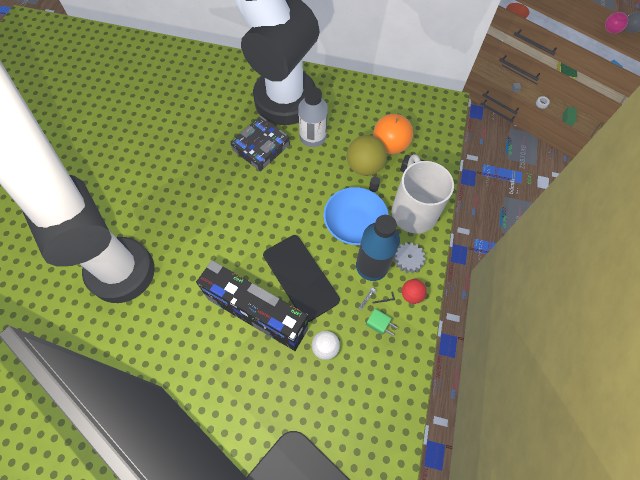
(1) Camera distance of the box at (260, 143)?
(A) 1456 millimetres
(B) 831 millimetres
Solution: B
(2) Of pixel (478, 389) and the gear at (409, 257), which is a longer way from the camera?
(A) pixel (478, 389)
(B) the gear at (409, 257)
Solution: A
(3) Give me the depth of pixel (562, 344).
(A) 2766 millimetres
(B) 897 millimetres
(C) 1575 millimetres
(D) 510 millimetres
Solution: B
(4) Which sits further from the lens, pixel (166, 461) or pixel (427, 264)?
(A) pixel (427, 264)
(B) pixel (166, 461)
Solution: A
(5) From the camera's point of view, is the ball at (366, 155) more than 1700 millimetres away?
(A) Yes
(B) No
Solution: B
